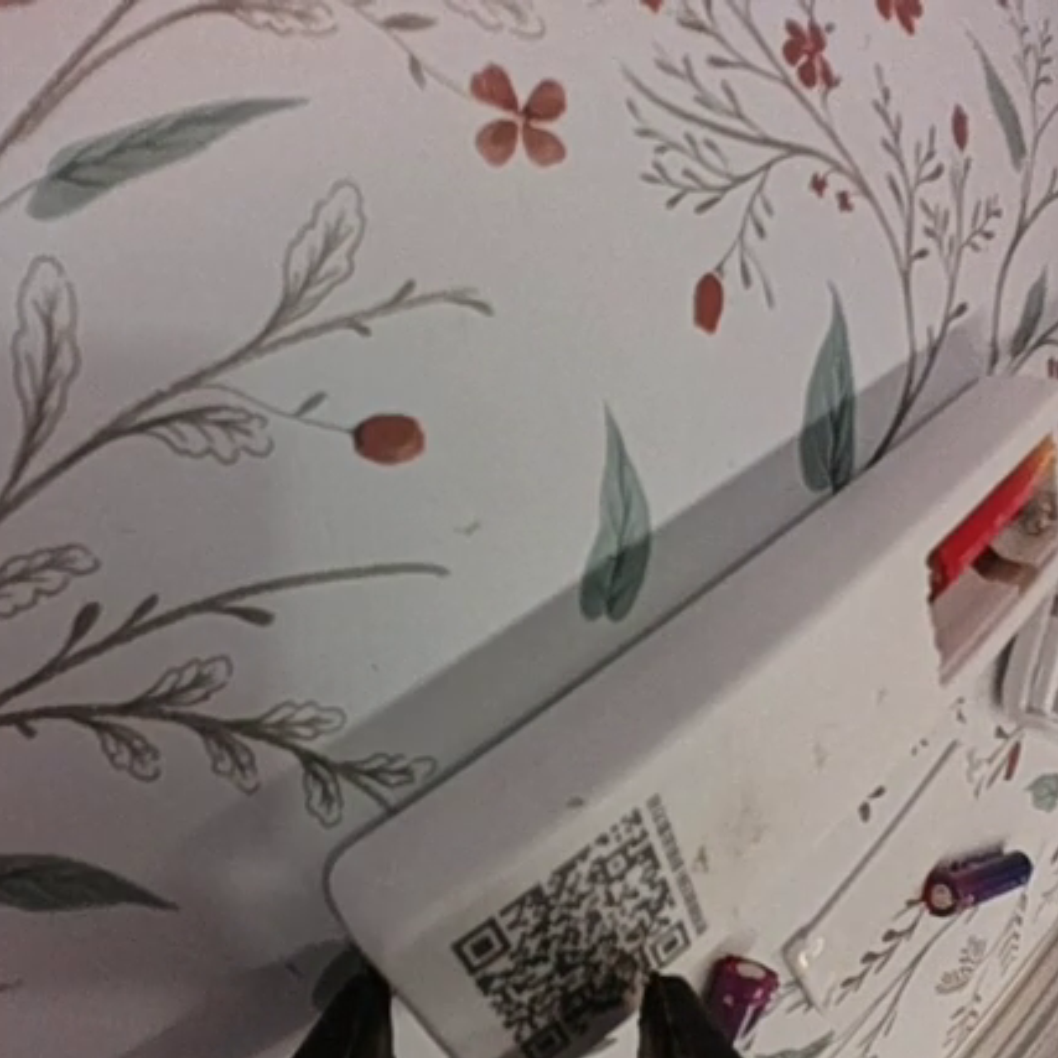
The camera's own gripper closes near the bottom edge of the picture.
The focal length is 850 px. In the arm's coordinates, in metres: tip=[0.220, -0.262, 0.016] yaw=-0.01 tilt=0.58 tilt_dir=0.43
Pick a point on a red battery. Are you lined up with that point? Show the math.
Red battery: pixel (992, 514)
Spot straight below the gripper: (517, 1010)
Offset right in the picture ≈ 0.079 m
Offset up in the picture ≈ 0.057 m
Picture right, in the arm's axes = (cos(yaw), sin(yaw)) = (cos(-0.01), sin(-0.01)) = (1.000, -0.010)
Picture up, in the arm's axes = (-sin(yaw), cos(yaw)) = (0.010, 1.000)
Move = offset right × picture right + offset up × picture up = 0.079 × (1.000, -0.010) + 0.057 × (0.010, 1.000) = (0.080, 0.056) m
Target = tip + move = (0.220, -0.262) + (0.080, 0.056) = (0.300, -0.206) m
Length of the move = √(0.080² + 0.056²) = 0.098 m
Lined up (within 0.02 m)? 0.098 ≥ 0.02, so no
